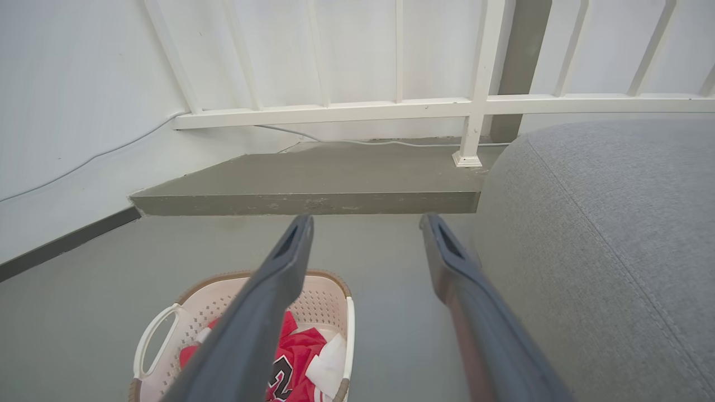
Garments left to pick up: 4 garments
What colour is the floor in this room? Grey
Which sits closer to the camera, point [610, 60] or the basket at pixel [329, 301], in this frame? basket at pixel [329, 301]
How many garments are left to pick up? There are 4 garments left to pick up.
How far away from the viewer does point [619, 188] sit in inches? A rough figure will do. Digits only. 11
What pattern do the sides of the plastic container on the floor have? Small round holes
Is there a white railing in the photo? Yes, there is.
